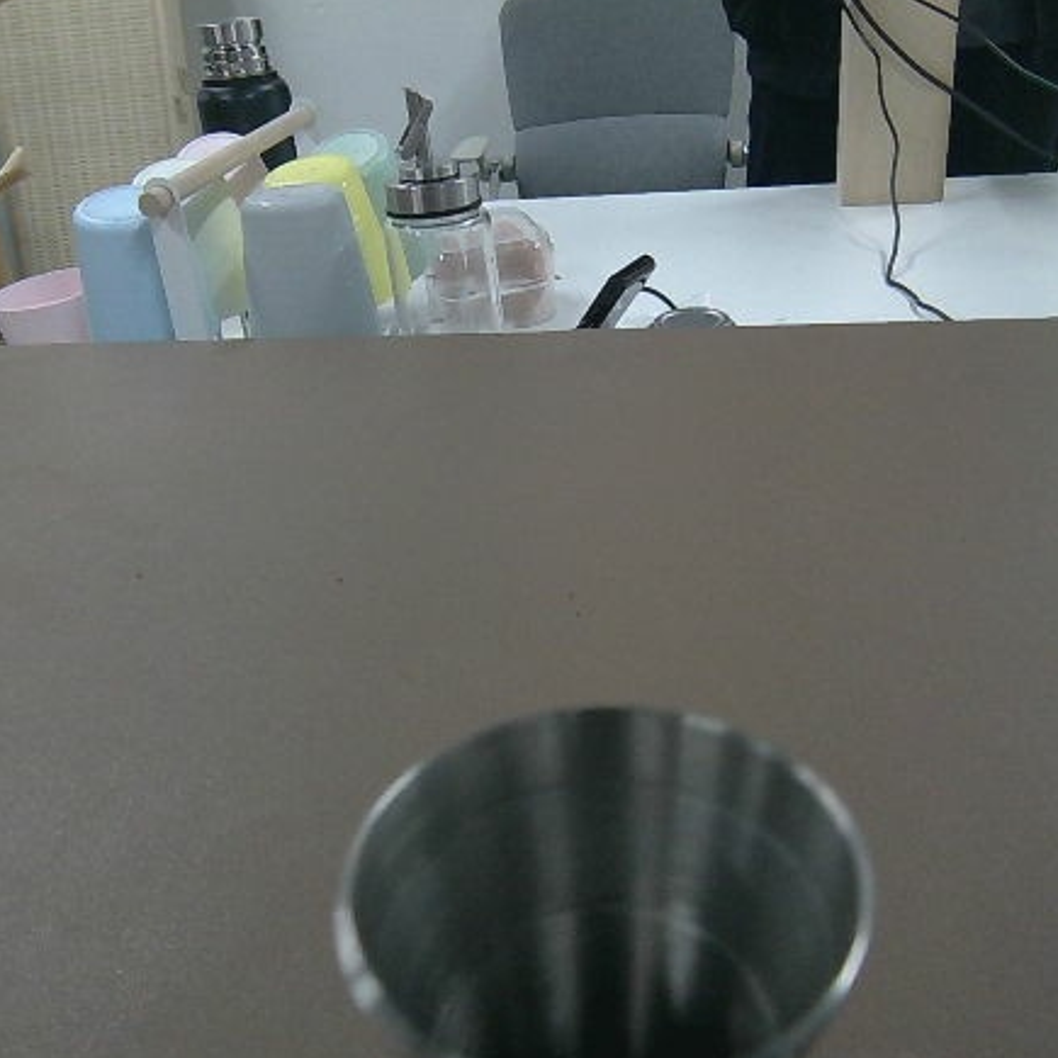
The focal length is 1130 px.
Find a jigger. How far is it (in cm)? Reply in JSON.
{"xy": [604, 905], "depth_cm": 18.0}
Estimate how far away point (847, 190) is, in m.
1.074
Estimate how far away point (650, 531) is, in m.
0.385
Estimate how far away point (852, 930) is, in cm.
15.6
